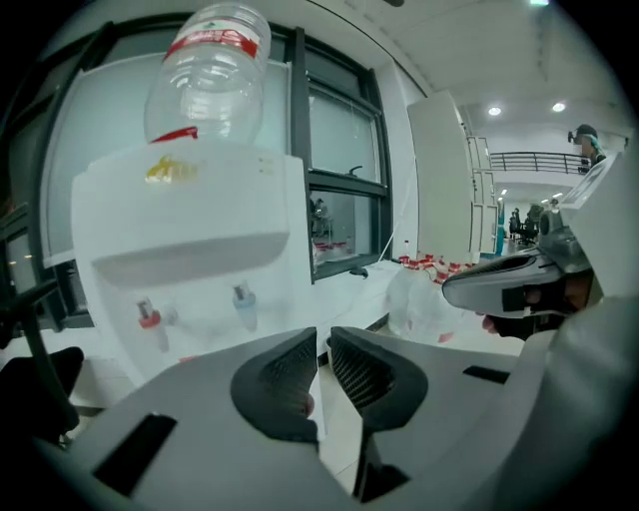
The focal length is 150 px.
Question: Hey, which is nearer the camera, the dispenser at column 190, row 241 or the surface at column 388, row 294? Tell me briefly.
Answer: the dispenser at column 190, row 241

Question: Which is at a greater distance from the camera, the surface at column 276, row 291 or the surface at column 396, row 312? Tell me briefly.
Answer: The surface at column 396, row 312 is the farther one.

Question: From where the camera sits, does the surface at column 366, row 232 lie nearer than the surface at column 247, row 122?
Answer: No.

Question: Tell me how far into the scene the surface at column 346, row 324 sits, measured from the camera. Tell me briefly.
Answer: 30.8 inches, roughly.

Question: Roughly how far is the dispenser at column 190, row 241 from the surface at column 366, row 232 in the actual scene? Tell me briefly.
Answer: About 61.1 inches apart.

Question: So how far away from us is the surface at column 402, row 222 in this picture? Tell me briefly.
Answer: Its depth is about 47.8 inches.

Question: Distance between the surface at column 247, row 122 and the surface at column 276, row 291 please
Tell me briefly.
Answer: Approximately 38.1 inches.

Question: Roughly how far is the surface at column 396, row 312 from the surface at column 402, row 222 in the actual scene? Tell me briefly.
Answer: Around 30.4 inches, point to point.

